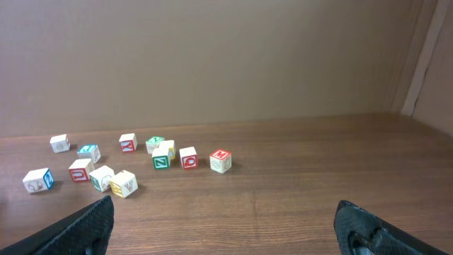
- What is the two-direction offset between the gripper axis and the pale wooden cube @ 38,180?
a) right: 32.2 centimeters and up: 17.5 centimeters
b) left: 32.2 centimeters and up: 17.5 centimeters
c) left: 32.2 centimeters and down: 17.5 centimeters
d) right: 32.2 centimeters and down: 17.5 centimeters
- c)
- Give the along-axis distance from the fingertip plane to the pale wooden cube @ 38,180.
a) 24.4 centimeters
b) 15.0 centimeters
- a)
